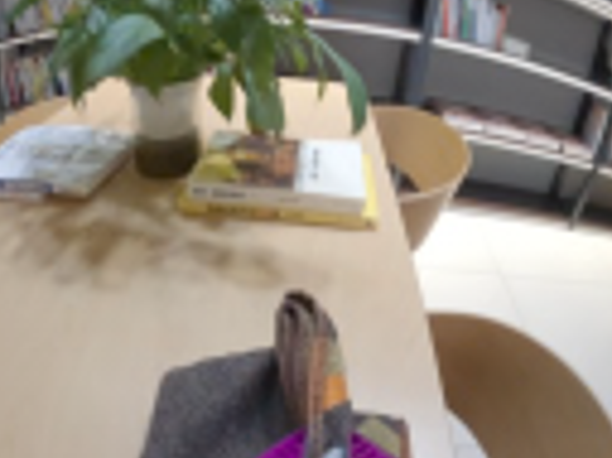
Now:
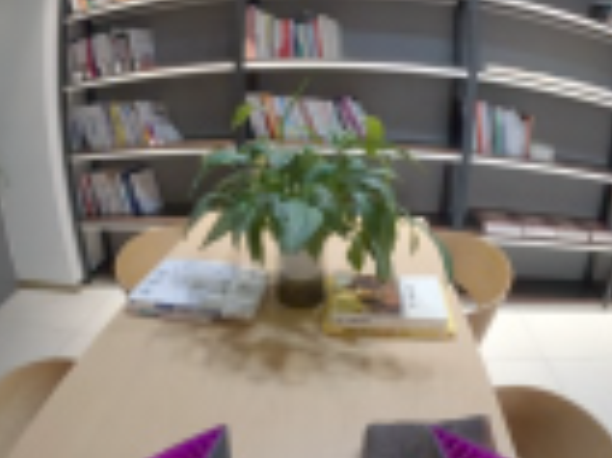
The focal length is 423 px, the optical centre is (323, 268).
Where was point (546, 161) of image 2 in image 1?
[520, 56]
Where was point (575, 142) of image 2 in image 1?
[555, 44]
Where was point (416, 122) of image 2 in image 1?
[373, 0]
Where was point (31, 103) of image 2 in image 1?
out of view
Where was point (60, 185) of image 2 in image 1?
out of view
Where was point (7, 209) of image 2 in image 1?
out of view
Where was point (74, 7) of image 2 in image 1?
out of view
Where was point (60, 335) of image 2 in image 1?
out of view
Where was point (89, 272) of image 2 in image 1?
hidden
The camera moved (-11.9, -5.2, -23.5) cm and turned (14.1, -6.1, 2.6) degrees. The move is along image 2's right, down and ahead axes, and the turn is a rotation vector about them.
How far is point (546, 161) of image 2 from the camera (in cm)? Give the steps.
Same point in image 1: (520, 56)
Lens distortion: too large to triangulate
Depth by eye ≈ 196.1 cm
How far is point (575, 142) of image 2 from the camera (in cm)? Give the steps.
Same point in image 1: (555, 44)
Lens distortion: too large to triangulate
Depth by eye ≈ 204.4 cm
